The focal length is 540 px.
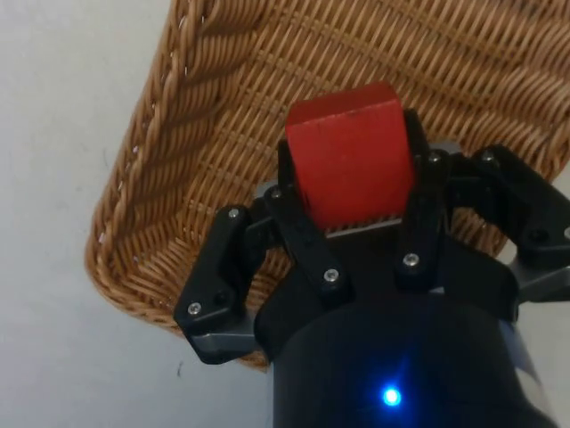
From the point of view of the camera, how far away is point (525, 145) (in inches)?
10.47

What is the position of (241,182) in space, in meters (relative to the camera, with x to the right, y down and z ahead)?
(-0.027, -0.024, 0.320)

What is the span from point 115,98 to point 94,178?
0.06 m

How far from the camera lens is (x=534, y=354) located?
37.1cm

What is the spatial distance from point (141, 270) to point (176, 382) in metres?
0.14

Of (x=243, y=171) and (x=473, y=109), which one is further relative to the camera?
(x=243, y=171)

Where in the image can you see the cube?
(352, 153)

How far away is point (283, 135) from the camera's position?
0.998 ft

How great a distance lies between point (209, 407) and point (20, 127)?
0.25 meters

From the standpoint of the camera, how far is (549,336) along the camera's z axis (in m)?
0.36

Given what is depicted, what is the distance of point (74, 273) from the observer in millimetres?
379

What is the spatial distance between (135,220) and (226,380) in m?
0.17

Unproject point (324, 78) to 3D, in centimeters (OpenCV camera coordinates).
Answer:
(2.0, -7.8, 28.9)

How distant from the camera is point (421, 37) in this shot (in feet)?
0.91

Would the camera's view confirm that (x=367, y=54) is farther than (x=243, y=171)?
No

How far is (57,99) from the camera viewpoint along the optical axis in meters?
0.32

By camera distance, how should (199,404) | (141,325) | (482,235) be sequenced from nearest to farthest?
1. (482,235)
2. (141,325)
3. (199,404)

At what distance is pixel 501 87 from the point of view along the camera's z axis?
280 millimetres
